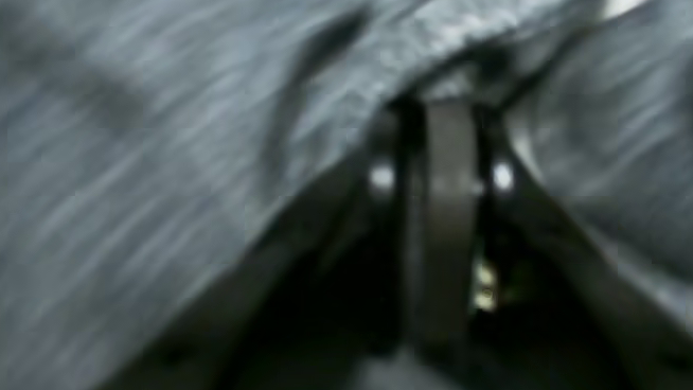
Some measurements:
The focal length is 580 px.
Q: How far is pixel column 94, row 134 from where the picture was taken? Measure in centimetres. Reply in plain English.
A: From where the picture was taken, pixel column 94, row 134 is about 13.2 centimetres away.
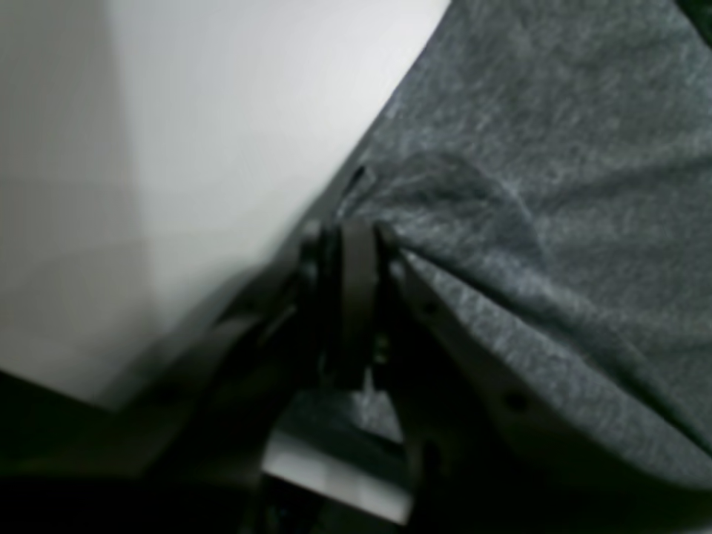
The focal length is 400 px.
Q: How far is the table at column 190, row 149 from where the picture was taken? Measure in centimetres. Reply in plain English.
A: From where the picture was taken, the table at column 190, row 149 is about 13.0 centimetres away.
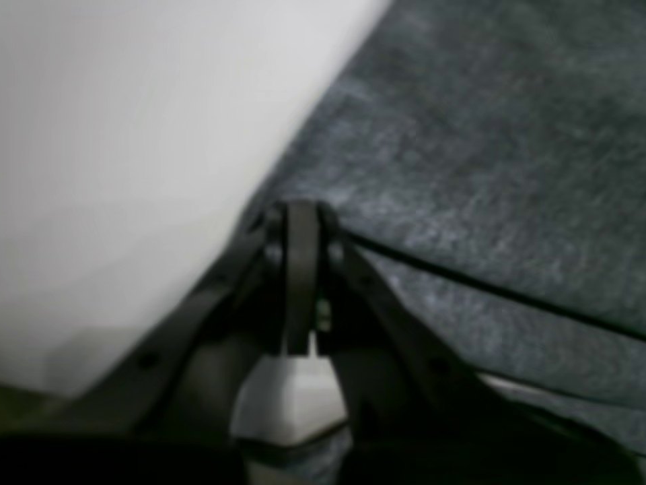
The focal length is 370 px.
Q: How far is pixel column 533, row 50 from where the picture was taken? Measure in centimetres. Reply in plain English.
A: From where the picture was taken, pixel column 533, row 50 is about 11.8 centimetres away.
